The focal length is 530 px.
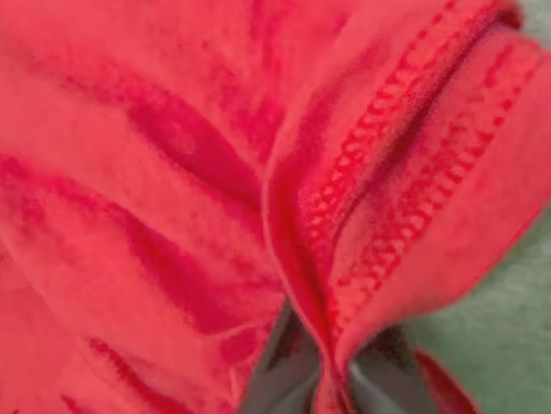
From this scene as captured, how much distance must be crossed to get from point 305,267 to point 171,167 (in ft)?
0.127

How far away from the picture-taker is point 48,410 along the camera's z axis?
153mm

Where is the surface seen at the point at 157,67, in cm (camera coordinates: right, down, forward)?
(-2.4, -2.8, 11.5)

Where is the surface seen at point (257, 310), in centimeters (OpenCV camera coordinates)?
(-0.4, 2.1, 10.9)

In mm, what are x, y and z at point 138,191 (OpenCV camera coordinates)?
(-28, -3, 114)

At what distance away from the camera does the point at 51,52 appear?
0.411ft

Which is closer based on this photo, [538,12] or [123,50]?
[538,12]

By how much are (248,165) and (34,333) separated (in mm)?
87

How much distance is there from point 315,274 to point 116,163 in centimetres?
5.2

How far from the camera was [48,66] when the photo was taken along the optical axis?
0.126m

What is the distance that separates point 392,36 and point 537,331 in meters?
0.057

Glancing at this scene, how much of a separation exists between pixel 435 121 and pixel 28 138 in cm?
9.0

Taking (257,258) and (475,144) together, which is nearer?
(475,144)

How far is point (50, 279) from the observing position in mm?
122

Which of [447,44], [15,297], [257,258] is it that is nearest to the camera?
[447,44]

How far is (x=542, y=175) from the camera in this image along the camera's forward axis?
8.0cm

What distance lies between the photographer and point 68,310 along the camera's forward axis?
0.399 ft

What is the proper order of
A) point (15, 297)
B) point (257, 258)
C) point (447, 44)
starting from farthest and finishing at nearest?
point (15, 297) > point (257, 258) > point (447, 44)

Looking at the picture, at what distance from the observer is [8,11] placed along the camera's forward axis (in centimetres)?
12.9

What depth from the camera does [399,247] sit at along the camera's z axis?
8.5cm

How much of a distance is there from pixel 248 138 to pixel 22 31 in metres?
0.061

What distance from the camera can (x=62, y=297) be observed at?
0.121 metres

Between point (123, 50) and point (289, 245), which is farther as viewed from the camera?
point (123, 50)
